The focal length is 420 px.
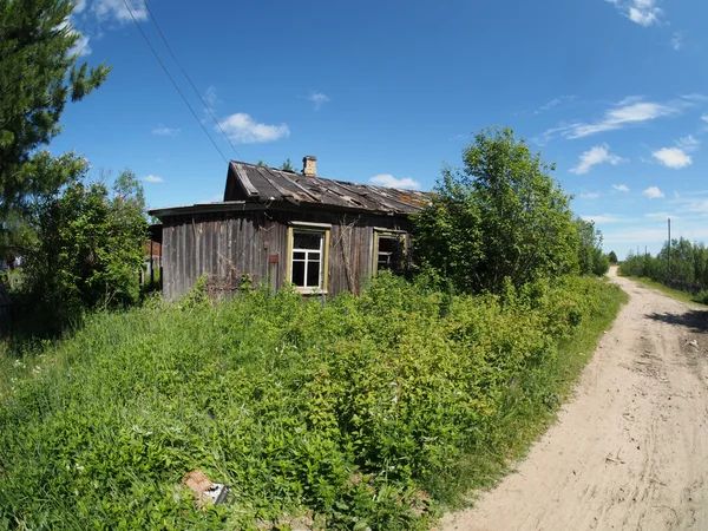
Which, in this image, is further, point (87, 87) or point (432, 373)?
point (87, 87)

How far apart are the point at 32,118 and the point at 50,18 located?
1.45 m

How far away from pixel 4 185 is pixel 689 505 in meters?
8.91

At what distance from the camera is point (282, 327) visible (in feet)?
21.6

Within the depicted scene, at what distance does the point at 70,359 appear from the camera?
578 cm

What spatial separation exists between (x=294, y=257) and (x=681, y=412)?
7793mm

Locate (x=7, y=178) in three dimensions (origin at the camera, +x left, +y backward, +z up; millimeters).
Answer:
(4939, -5969, 1237)

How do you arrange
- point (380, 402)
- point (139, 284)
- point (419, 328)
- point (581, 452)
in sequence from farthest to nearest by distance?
1. point (139, 284)
2. point (419, 328)
3. point (581, 452)
4. point (380, 402)

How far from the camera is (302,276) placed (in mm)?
10430

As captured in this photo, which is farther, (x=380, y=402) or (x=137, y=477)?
(x=380, y=402)

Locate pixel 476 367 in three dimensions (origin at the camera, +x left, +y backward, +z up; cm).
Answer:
(-141, -483, -118)

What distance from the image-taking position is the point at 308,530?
303 centimetres

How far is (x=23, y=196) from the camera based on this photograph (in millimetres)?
6234

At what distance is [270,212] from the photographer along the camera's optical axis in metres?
9.56

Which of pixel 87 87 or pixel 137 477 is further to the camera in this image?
pixel 87 87

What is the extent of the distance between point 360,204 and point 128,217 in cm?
567

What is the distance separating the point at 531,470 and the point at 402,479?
1544 millimetres

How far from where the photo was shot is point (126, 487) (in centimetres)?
293

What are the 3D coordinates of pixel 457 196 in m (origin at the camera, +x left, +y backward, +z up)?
(-2.73, -11.08, 1.83)

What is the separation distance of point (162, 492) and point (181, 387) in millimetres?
1619

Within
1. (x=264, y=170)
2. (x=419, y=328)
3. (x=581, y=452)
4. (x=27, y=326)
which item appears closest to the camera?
(x=581, y=452)

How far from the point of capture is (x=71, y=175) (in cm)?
680

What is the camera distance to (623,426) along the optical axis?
208 inches
